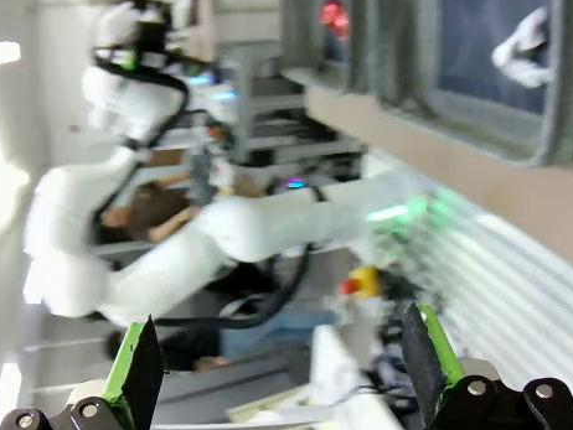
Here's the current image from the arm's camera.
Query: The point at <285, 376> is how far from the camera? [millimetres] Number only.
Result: 3794
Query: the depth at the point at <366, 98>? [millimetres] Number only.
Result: 747
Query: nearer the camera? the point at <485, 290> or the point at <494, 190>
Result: point at <494, 190>
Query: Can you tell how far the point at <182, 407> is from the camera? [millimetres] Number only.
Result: 3362
